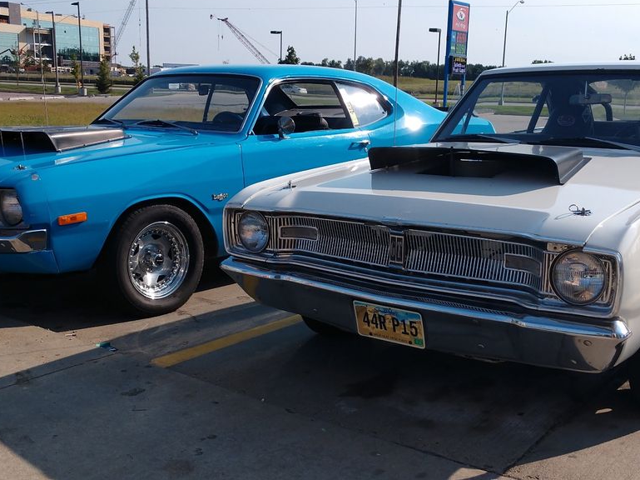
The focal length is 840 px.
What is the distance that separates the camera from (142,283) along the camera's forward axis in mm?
5580

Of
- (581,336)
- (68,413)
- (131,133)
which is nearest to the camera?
(581,336)

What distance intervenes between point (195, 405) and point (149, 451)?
20.8 inches

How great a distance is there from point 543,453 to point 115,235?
301 centimetres

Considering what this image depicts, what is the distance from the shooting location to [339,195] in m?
4.03

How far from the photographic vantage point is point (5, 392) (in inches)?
170

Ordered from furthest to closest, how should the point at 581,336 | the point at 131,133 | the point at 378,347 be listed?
the point at 131,133 > the point at 378,347 > the point at 581,336

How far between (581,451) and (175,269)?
310 centimetres

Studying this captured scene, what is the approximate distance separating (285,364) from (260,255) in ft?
2.56

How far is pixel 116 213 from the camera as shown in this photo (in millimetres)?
5290

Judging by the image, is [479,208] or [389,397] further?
[389,397]

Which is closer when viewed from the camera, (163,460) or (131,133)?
(163,460)

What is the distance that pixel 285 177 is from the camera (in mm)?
4625

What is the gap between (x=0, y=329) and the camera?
17.6ft

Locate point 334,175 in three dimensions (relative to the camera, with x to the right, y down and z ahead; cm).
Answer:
(8, -36, 465)

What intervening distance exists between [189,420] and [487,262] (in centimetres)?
160

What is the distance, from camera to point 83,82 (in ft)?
245

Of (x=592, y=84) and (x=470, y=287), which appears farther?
(x=592, y=84)

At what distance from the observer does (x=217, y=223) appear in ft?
19.4

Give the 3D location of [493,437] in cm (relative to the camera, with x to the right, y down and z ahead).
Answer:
(80, 90, 378)

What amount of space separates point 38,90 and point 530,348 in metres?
69.1

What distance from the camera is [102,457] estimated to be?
360 centimetres

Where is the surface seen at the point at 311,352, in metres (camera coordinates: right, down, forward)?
(-0.05, 0.67, 4.93)
